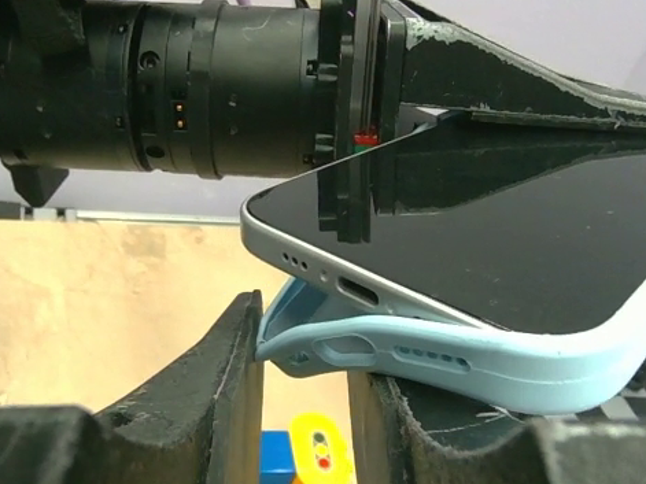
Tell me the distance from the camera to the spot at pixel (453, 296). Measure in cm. I'd say 8.8 cm.
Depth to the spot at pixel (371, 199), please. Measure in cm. Estimated at 12.0 cm.
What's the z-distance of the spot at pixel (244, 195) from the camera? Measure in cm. 67.2 cm or so.
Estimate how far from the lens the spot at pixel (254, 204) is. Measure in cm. It's roughly 11.4 cm from the lens.
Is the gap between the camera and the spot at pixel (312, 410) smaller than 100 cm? yes
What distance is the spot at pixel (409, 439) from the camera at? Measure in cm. Depth: 6.5 cm.
